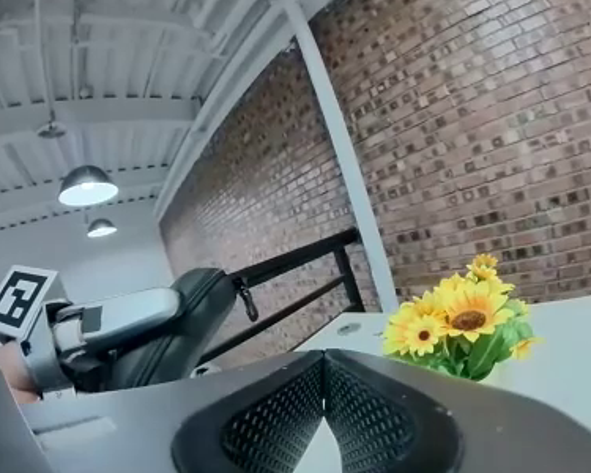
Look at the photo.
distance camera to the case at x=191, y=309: 190 mm.
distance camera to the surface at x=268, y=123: 1737 mm.
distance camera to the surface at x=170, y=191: 3858 mm.
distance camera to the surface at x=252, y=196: 2093 mm.
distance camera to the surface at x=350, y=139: 1121 mm.
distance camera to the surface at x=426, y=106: 904 mm.
